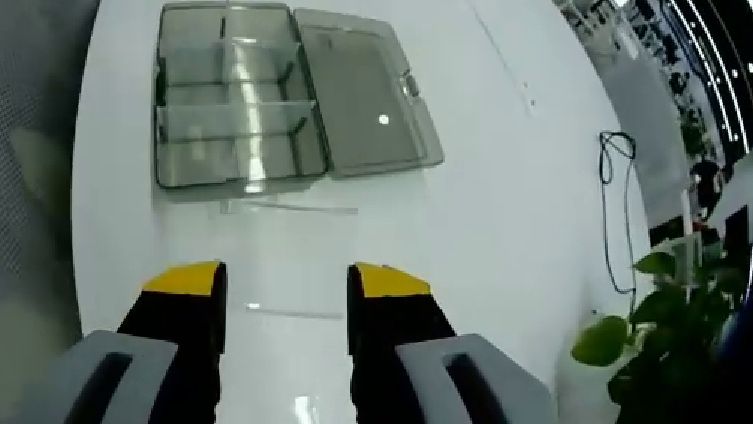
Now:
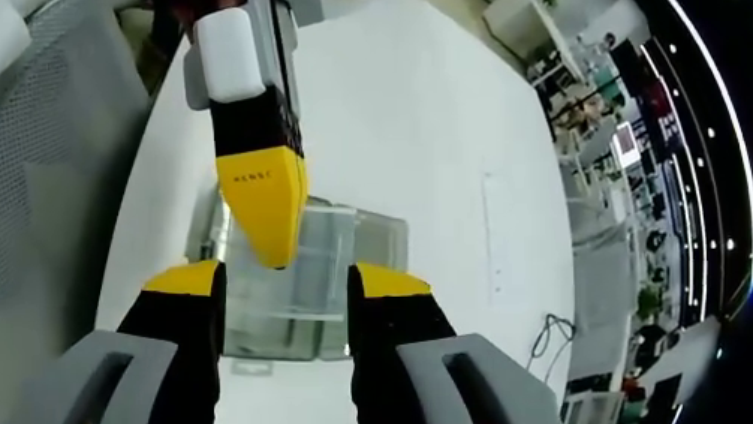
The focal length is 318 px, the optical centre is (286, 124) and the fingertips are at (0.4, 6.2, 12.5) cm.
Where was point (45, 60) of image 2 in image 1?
out of view
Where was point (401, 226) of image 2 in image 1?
[387, 31]
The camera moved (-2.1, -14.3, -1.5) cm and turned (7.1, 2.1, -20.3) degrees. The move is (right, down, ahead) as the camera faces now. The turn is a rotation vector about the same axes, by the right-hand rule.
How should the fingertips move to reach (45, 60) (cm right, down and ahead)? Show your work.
In image 1: out of view, so can't triangulate
Depth ≈ 16.8 cm
Right of the camera ≈ -16.5 cm
Down from the camera ≈ -4.4 cm
Offset = (right, down, depth) − fingertips = (-16.5, -4.4, 16.8) − (0.4, 6.2, 12.5) = (-16.9, -10.6, 4.3) cm
If I closed now, would that point be between the fingertips? no
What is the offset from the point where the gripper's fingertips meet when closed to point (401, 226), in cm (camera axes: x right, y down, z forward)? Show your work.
In image 1: (387, 31)
Lens distortion: too large to triangulate
Depth ≈ 34.6 cm
Right of the camera ≈ 13.7 cm
Down from the camera ≈ 12.2 cm
Offset = (right, down, depth) − fingertips = (13.7, 12.2, 34.6) − (0.4, 6.2, 12.5) = (13.3, 6.0, 22.1) cm
If I closed now, would that point be between the fingertips? no
